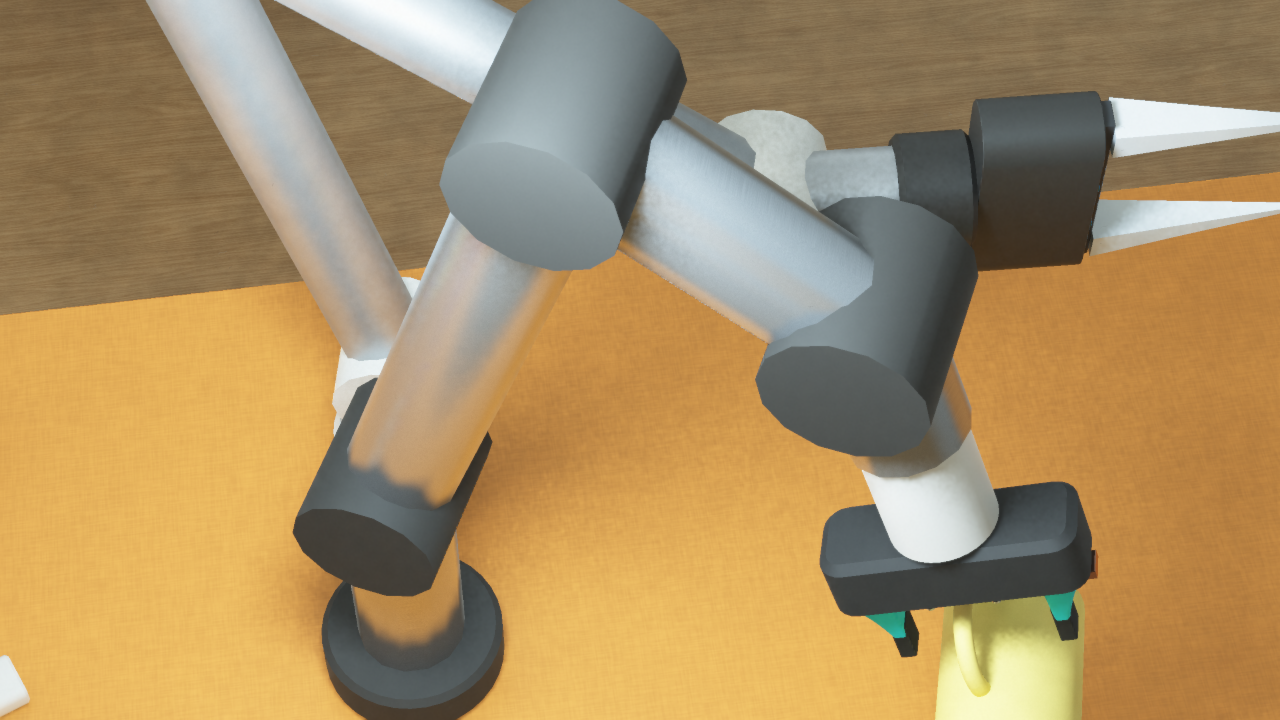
Which is the more distant of the spot at pixel x=1030, y=270 and the mug at x=1009, y=663?
Answer:
spot at pixel x=1030, y=270
Which is the more distant of the spot at pixel x=515, y=667 and the spot at pixel x=936, y=361?
Answer:
spot at pixel x=515, y=667
Which is the more distant of the spot at pixel x=225, y=430 and the spot at pixel x=589, y=97?
Answer:
spot at pixel x=225, y=430
What is the distance between the camera and the spot at pixel x=377, y=365 (meters)? Digits only.
Answer:
1.54
